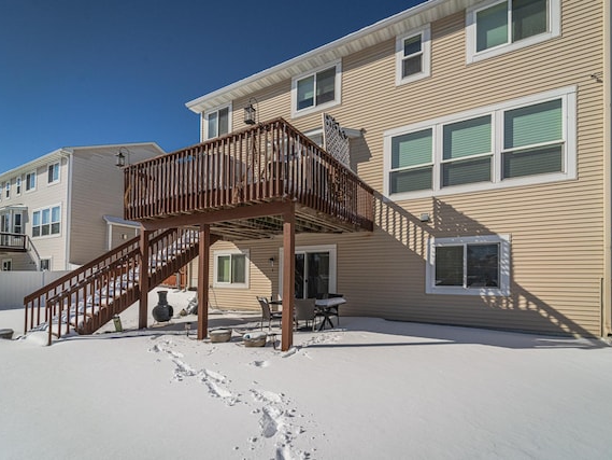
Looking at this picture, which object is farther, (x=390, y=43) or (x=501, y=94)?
(x=390, y=43)

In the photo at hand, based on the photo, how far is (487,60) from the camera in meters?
8.15

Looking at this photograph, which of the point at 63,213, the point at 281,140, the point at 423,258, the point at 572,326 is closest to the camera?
the point at 281,140

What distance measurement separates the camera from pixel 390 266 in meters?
8.97

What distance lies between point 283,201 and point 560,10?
7.35 meters

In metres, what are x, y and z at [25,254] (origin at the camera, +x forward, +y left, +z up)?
(20.04, 16.90, -1.49)

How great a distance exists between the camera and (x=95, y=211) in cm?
1834

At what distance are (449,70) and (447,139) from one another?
1.77 meters

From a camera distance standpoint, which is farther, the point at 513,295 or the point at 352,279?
the point at 352,279

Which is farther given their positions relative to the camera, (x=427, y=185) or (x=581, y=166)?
(x=427, y=185)

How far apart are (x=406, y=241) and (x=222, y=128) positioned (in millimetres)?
7944

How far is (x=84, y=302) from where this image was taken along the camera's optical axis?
728 centimetres

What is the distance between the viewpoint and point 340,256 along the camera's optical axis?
973cm

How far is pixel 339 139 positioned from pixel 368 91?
1.89m

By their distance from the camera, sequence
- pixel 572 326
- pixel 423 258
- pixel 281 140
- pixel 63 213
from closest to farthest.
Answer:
pixel 281 140 < pixel 572 326 < pixel 423 258 < pixel 63 213

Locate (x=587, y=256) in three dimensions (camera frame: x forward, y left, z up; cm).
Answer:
(688, -563, -54)

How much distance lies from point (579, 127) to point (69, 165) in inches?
818

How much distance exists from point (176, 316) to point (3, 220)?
19248 millimetres

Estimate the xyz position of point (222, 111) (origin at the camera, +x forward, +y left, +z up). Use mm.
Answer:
(12546, 3126, 4406)

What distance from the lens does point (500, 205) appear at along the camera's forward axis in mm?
7774

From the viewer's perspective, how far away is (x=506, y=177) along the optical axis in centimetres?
775

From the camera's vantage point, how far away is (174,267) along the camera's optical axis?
349 inches

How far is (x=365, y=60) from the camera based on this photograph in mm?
9842
